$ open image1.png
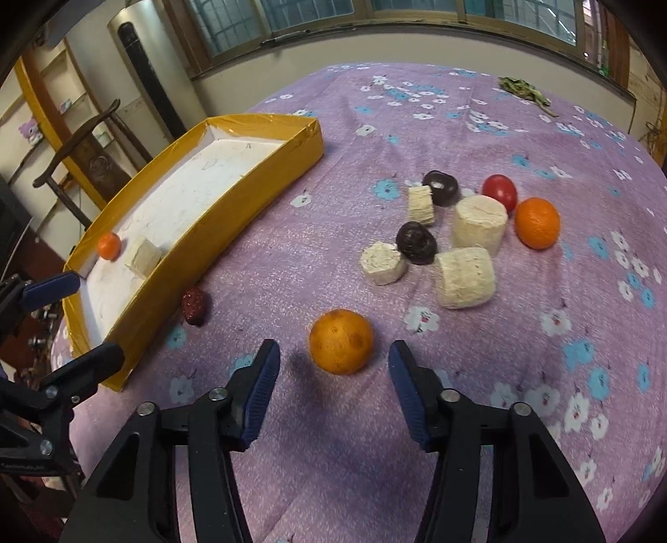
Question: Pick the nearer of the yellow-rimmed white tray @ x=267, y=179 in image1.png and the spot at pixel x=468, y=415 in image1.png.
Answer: The spot at pixel x=468, y=415 in image1.png, by the look of it.

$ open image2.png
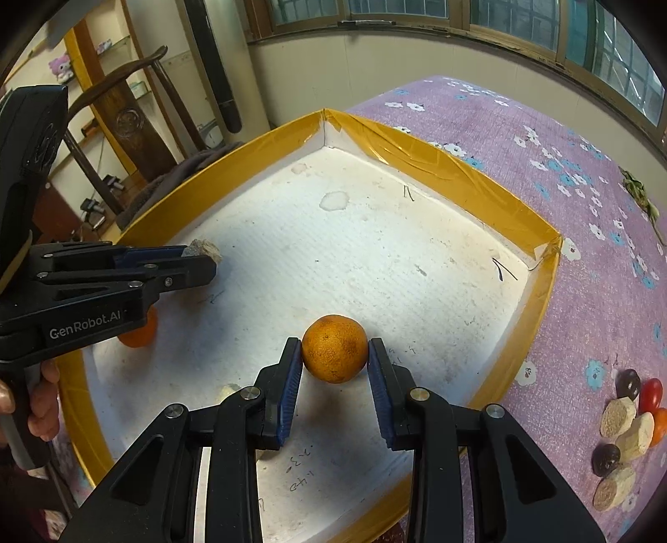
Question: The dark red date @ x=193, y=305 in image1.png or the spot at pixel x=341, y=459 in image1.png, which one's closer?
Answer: It looks like the spot at pixel x=341, y=459 in image1.png is nearer.

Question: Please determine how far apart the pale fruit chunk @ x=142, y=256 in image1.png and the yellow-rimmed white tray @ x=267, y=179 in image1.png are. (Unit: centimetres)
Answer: It's about 13.3cm.

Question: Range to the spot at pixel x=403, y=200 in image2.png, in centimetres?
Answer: Depth: 18.5cm.

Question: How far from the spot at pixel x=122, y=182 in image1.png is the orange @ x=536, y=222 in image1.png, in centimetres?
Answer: That's roughly 109.1cm.

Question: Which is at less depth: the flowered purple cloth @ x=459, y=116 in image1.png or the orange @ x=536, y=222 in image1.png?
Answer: Going with the orange.

